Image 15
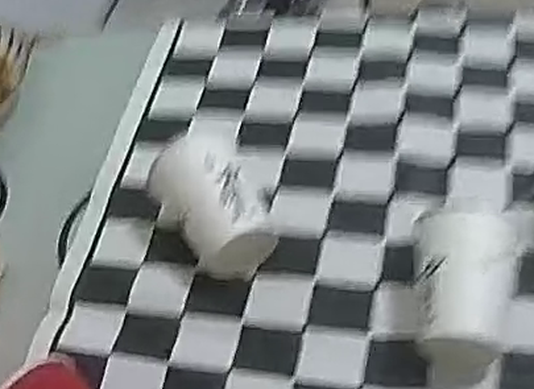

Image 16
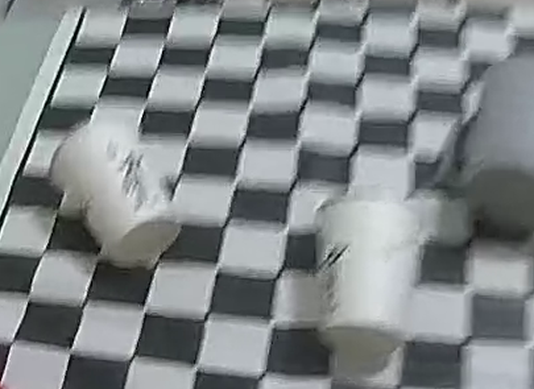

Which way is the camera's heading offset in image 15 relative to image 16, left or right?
Left
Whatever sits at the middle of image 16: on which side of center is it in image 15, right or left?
Right
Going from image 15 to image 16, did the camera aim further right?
Yes
